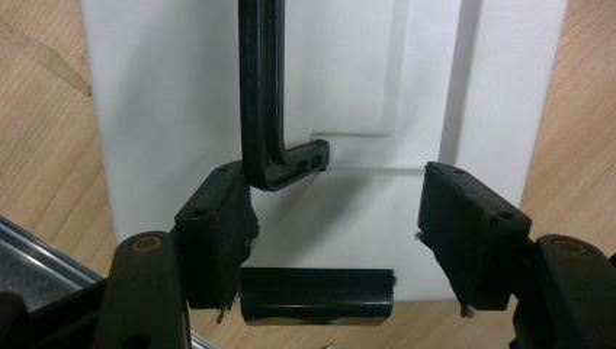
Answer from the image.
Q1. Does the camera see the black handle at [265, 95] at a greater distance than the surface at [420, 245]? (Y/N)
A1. N

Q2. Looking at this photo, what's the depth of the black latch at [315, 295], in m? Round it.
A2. 0.14 metres

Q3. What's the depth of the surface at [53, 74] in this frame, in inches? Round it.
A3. 6 inches

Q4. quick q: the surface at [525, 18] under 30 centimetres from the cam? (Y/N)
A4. Y

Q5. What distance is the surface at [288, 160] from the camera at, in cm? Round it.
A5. 10 centimetres

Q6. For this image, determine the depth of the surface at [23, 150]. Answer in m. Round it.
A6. 0.15 metres

